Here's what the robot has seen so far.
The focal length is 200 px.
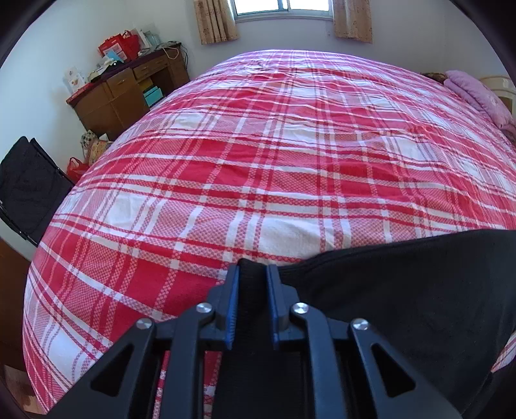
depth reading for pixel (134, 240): 14.8 cm
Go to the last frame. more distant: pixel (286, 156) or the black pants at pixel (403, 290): Pixel (286, 156)
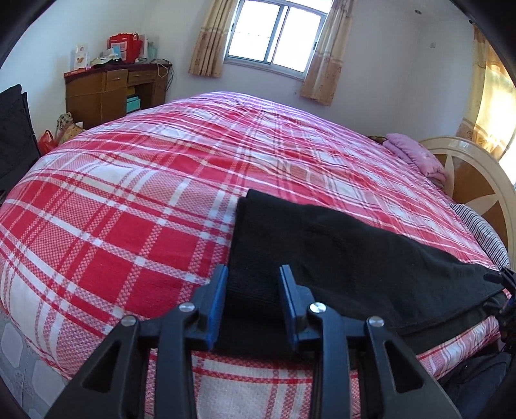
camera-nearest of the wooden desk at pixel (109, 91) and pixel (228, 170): Pixel (228, 170)
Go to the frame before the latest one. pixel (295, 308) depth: 7.7 cm
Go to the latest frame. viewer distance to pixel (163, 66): 152.8 cm
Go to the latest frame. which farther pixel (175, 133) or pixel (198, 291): Pixel (175, 133)
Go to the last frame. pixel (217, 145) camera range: 30.4 cm
